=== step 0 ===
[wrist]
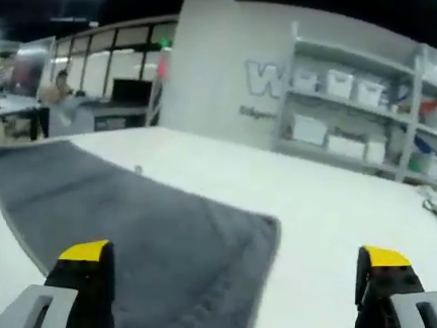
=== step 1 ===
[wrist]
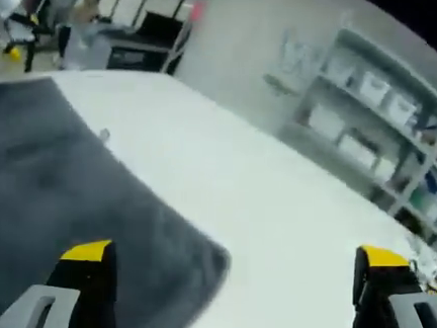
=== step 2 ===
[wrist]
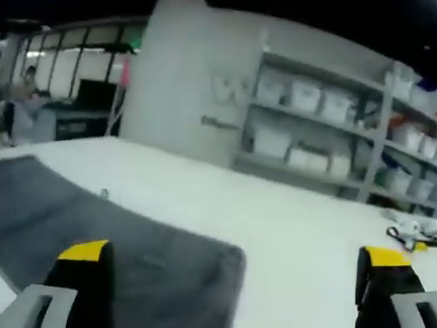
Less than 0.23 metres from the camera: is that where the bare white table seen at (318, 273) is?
No
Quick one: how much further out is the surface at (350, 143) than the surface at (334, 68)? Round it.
Approximately 0.7 metres
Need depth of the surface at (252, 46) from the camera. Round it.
Approximately 2.6 metres
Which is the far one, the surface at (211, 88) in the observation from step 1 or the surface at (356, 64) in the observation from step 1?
The surface at (211, 88) in the observation from step 1
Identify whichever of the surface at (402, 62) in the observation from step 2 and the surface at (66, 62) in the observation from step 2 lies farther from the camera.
The surface at (66, 62) in the observation from step 2
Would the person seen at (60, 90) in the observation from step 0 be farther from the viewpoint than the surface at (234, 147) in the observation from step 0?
Yes
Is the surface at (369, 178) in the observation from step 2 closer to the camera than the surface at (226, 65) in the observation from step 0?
Yes
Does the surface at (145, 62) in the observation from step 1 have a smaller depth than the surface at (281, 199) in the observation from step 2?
No
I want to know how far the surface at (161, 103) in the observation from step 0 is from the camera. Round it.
Approximately 3.0 metres
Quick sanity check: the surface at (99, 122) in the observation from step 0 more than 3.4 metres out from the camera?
No
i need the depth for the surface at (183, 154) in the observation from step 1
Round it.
Approximately 0.5 metres
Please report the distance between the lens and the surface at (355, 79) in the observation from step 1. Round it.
Approximately 1.7 metres
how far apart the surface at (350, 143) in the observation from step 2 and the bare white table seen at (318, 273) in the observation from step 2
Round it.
Approximately 2.7 metres
